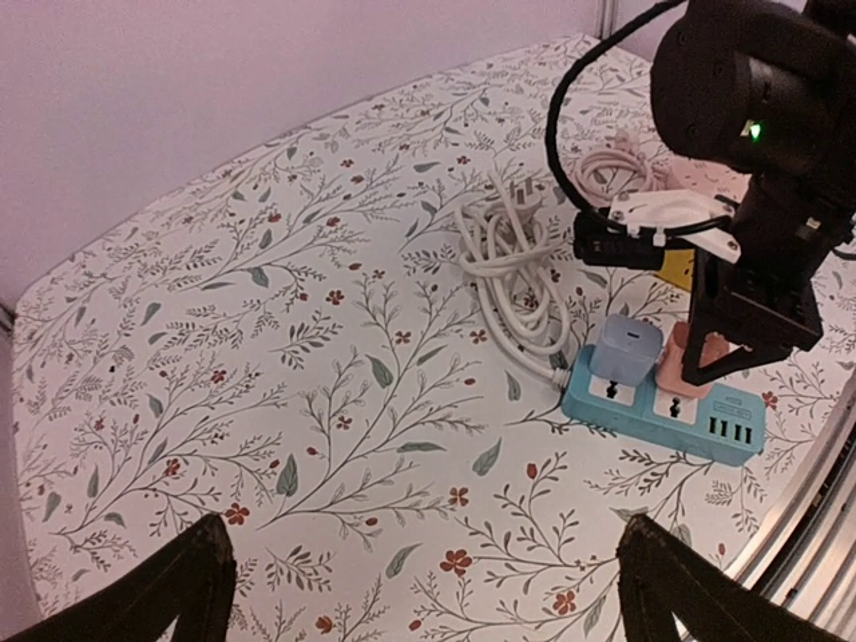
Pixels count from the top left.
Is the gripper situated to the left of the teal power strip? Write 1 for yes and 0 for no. 1
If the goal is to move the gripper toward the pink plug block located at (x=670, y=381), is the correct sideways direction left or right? right
